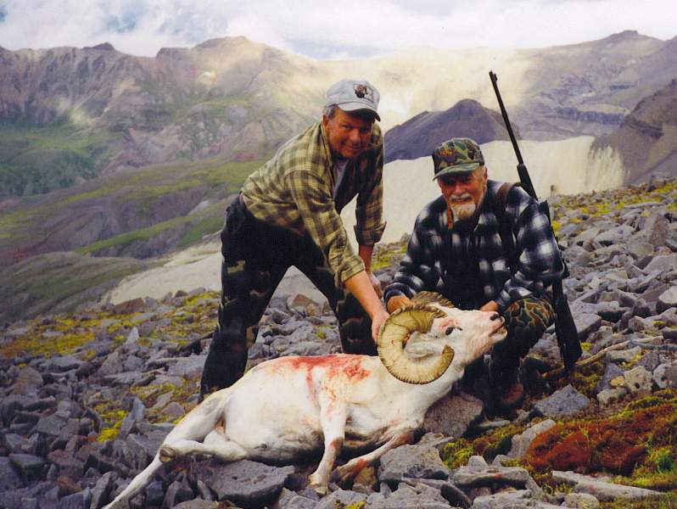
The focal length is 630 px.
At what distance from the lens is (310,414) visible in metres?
5.84

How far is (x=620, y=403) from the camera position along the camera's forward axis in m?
5.81

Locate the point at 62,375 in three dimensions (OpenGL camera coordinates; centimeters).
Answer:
(-539, -236, -1223)

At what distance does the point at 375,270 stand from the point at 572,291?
9.13 metres

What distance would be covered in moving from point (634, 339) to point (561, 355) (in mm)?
906

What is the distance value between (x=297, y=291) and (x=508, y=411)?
11.3 metres

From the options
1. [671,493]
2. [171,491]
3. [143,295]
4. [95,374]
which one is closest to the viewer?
[671,493]

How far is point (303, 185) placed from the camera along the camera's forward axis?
19.4ft

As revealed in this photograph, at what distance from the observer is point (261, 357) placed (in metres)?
10.9

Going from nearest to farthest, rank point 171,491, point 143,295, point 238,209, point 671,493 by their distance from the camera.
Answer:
point 671,493
point 171,491
point 238,209
point 143,295

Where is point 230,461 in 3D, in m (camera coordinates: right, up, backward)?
(-1.00, -1.92, -5.78)

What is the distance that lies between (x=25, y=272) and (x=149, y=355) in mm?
53295

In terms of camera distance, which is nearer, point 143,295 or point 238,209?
point 238,209

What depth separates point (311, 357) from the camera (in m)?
6.42

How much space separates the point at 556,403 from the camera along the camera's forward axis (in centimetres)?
596

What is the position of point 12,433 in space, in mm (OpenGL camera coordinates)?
(-4809, -2645, -9227)

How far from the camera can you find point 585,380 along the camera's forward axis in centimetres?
654

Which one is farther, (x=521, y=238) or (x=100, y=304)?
(x=100, y=304)

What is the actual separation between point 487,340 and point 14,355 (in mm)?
14295

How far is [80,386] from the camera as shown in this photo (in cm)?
1151

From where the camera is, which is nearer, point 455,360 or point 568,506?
point 568,506

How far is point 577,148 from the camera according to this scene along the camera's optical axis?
4300 centimetres

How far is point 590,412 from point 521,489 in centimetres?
175
